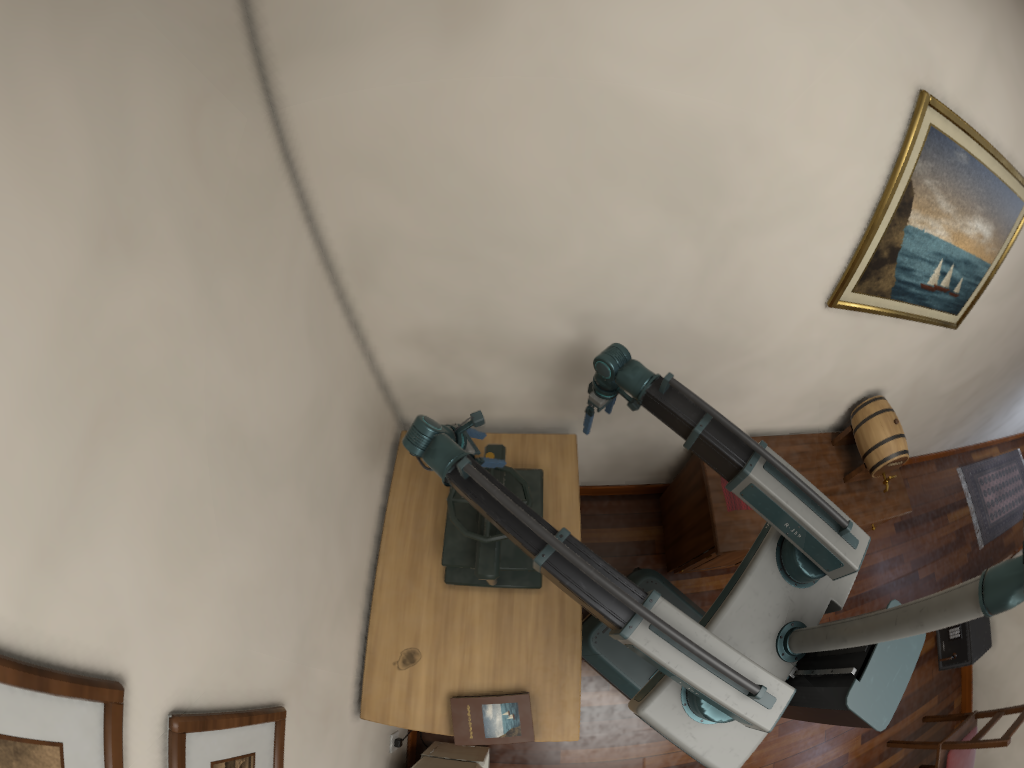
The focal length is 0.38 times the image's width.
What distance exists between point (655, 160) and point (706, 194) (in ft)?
0.436

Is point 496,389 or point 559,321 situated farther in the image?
point 496,389

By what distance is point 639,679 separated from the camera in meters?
1.138

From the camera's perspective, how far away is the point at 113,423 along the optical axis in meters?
0.290

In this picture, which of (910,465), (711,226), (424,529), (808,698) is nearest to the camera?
(808,698)

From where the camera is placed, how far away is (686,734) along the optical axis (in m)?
0.453

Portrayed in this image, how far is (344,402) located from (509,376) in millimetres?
478

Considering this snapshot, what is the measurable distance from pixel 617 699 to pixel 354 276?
188.2 cm

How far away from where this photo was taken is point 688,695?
49.1cm

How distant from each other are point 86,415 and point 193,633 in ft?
1.152

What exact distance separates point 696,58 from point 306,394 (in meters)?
0.993

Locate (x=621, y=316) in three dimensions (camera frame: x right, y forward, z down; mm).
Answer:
(272, 938, -168)

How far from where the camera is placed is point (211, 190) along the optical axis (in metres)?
0.424

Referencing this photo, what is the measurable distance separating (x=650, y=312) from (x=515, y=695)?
105.4 cm

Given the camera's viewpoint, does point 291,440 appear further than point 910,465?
No

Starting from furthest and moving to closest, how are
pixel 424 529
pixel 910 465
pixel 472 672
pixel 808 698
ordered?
pixel 910 465 > pixel 424 529 > pixel 472 672 > pixel 808 698

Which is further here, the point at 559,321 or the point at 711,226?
the point at 559,321

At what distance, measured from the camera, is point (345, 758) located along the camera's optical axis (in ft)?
2.148

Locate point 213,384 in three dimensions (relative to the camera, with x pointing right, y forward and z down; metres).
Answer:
(-0.461, 0.483, 0.001)

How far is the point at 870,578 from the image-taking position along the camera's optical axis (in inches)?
54.34

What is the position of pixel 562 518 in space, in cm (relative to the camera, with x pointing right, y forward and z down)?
(15.4, 113.8, 40.9)

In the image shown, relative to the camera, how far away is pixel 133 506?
12.11 inches

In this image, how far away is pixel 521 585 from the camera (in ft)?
3.273
